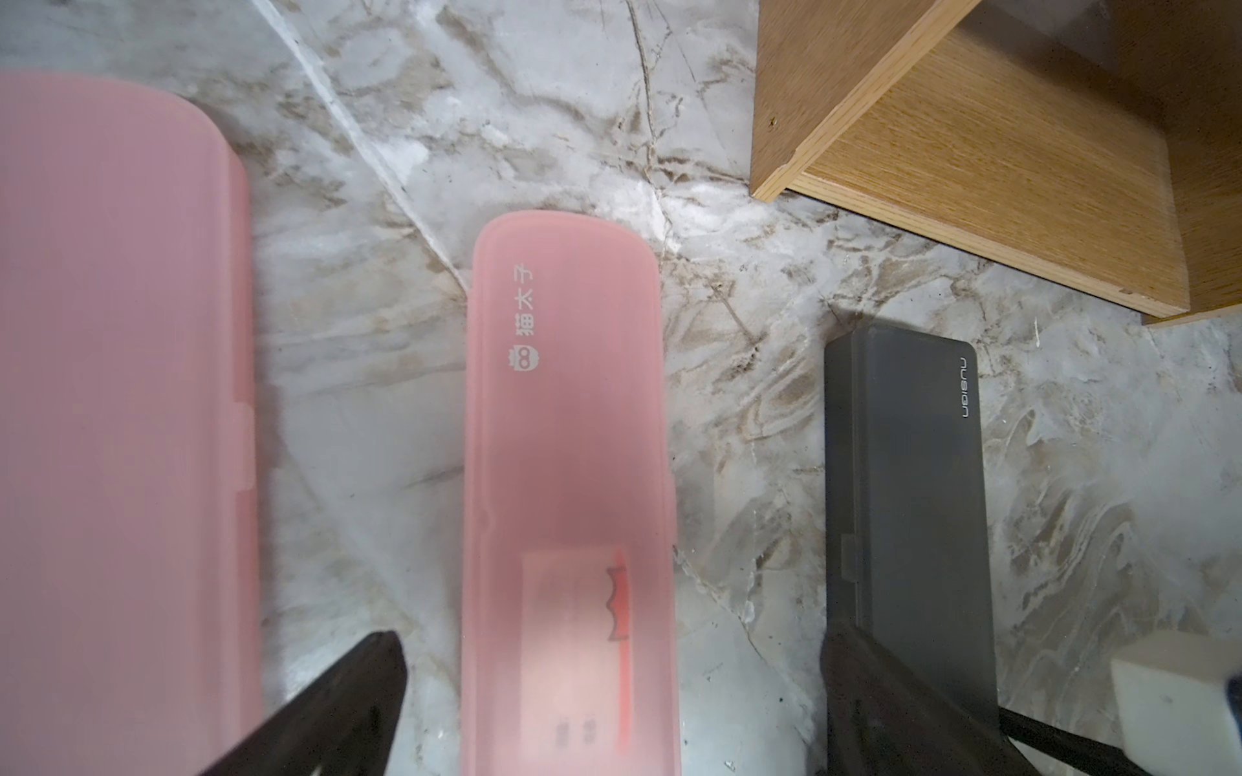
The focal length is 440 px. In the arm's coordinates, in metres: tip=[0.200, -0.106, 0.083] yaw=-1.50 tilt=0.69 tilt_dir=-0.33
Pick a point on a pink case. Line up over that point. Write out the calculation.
Pink case: at (571, 513)
Where the gripper would land: (561, 587)
Offset right in the image ≈ 0.003 m
Offset up in the image ≈ 0.024 m
Image right, in the arm's axes = (cos(yaw), sin(yaw)) = (cos(-1.50), sin(-1.50)) = (0.071, -0.997)
Image up, in the arm's axes = (-sin(yaw), cos(yaw)) = (0.997, 0.071)
Move = offset right · image right + offset up · image up = 0.003 · (0.071, -0.997) + 0.024 · (0.997, 0.071) = (0.024, -0.001) m
Target = tip + move = (0.200, -0.106) + (0.024, -0.001) = (0.224, -0.107) m
Distance to move = √(0.024² + (-0.001)²) = 0.024 m
Lined up already (within 0.02 m)? 0.024 ≥ 0.02, so no
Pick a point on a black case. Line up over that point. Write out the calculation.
Black case: at (907, 507)
Where the gripper would land: (561, 587)
Offset right in the image ≈ 0.148 m
Offset up in the image ≈ 0.023 m
Image right, in the arm's axes = (cos(yaw), sin(yaw)) = (cos(-1.50), sin(-1.50)) = (0.071, -0.997)
Image up, in the arm's axes = (-sin(yaw), cos(yaw)) = (0.997, 0.071)
Move = offset right · image right + offset up · image up = 0.148 · (0.071, -0.997) + 0.023 · (0.997, 0.071) = (0.033, -0.146) m
Target = tip + move = (0.200, -0.106) + (0.033, -0.146) = (0.233, -0.252) m
Distance to move = √(0.033² + (-0.146)²) = 0.150 m
Lined up already (within 0.02 m)? 0.150 ≥ 0.02, so no
